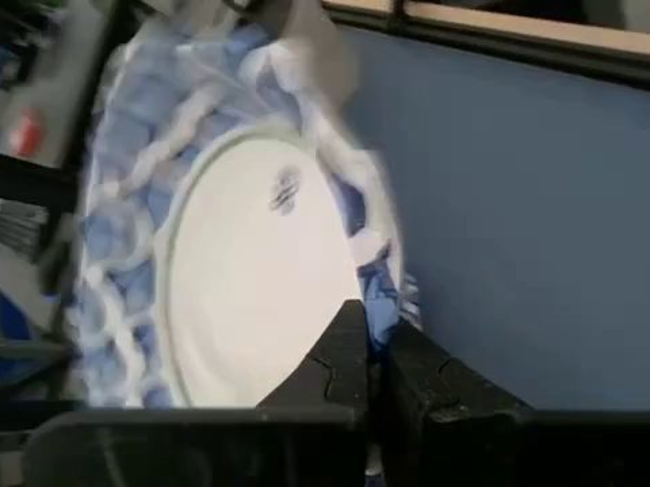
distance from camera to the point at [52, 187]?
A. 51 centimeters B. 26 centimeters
A
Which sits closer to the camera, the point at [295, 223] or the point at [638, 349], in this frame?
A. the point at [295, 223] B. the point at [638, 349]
A
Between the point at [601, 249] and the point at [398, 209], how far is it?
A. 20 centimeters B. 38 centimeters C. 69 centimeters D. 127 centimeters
A
